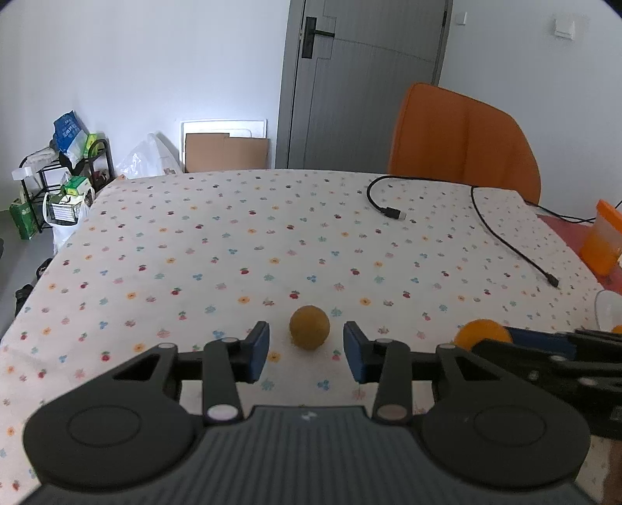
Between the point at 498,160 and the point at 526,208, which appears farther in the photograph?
the point at 498,160

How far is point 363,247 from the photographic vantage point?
0.260 meters

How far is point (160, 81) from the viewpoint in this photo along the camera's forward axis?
111.8 cm

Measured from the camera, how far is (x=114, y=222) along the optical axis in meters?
0.251

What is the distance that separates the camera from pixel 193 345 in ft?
0.539

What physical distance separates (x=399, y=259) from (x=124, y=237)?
25.8 centimetres

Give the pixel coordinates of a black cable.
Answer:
(519, 253)

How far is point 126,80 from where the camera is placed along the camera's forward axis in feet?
3.482

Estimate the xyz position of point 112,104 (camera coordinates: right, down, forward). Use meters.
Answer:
(-1.058, -0.835, 1.116)

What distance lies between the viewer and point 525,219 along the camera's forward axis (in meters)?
0.379

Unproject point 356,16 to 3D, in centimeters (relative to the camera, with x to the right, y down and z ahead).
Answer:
(23.3, -120.4, 104.3)

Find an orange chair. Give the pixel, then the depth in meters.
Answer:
(463, 140), 0.578 meters

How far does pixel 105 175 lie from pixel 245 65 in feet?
3.213

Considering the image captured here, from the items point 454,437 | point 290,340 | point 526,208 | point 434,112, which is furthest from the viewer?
point 434,112

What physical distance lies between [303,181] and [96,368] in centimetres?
29.9

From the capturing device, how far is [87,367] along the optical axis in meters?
0.134

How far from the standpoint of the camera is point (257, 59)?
115.7cm

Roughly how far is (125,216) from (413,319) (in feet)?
0.961

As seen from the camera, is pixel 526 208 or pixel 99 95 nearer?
pixel 526 208
